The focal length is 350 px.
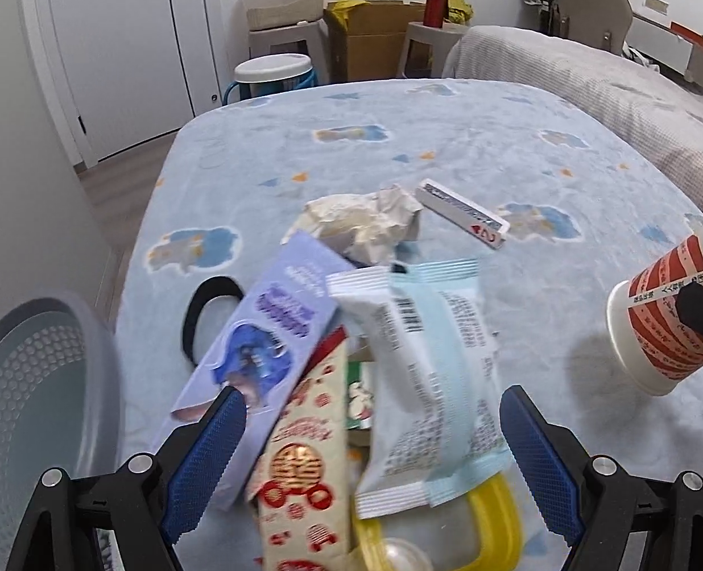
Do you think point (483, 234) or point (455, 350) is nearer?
point (455, 350)

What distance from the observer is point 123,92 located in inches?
51.22

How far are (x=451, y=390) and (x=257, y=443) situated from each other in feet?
0.29

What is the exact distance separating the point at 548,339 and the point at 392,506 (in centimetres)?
14.9

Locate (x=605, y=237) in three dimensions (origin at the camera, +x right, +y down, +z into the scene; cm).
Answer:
(23.5, -4.9, 26.3)

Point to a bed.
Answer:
[656,106]

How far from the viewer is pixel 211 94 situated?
1499 millimetres

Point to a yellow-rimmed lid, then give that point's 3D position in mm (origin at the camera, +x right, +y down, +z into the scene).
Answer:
(457,561), at (48, 129, 121)

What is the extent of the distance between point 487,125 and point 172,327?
433 millimetres

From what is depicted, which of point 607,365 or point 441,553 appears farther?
point 607,365

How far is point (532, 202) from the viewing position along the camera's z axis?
29.4 centimetres

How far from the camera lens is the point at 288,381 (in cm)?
16.1

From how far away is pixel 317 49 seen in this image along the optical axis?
1204mm

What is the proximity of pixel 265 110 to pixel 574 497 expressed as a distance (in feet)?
1.78

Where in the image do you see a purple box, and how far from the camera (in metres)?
[269,327], 0.168 metres

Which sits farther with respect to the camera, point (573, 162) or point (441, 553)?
point (573, 162)

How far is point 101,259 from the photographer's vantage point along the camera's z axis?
0.85m

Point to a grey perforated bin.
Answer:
[30,418]

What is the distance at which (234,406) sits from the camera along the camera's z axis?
0.10 metres

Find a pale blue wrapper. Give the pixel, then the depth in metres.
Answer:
[428,373], 0.123 metres

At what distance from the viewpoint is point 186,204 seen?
313 millimetres

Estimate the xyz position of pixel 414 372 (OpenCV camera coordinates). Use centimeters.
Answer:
(2.3, 3.2, 12.6)

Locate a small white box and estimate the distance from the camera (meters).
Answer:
(465,214), 0.264 meters
